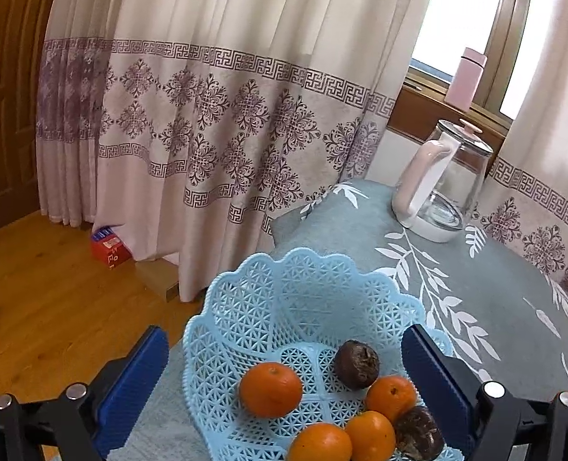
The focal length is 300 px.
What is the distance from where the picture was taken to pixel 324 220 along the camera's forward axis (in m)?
0.399

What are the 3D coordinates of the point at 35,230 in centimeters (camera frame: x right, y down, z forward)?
(-126.2, -2.1, 112.6)

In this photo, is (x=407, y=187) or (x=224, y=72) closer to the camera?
(x=407, y=187)

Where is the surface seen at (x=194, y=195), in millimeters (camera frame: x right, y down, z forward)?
(-252, -102, 817)

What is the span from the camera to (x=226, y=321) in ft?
0.636

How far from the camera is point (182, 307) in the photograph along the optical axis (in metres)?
1.075

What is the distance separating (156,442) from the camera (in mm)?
142

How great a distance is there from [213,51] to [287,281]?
2.100 ft

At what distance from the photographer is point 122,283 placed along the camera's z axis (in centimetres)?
107.0

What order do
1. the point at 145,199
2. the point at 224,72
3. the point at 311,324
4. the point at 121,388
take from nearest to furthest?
the point at 121,388, the point at 311,324, the point at 224,72, the point at 145,199

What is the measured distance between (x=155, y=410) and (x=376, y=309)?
0.201 metres

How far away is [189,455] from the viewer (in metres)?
0.140

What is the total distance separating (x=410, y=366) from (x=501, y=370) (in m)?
0.294

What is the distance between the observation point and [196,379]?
0.142m

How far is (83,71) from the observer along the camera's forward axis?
86.1cm

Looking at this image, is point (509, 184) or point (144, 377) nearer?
point (144, 377)

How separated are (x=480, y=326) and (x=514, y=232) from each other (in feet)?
1.352

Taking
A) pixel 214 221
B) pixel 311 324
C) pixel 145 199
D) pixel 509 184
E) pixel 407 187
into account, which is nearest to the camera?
pixel 311 324

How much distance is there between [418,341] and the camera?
95 millimetres

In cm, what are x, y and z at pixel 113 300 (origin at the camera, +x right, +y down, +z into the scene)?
(-65.6, 26.3, 99.3)

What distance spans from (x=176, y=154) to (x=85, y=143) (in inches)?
20.77

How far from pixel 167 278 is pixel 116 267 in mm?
271

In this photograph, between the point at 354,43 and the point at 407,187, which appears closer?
the point at 407,187
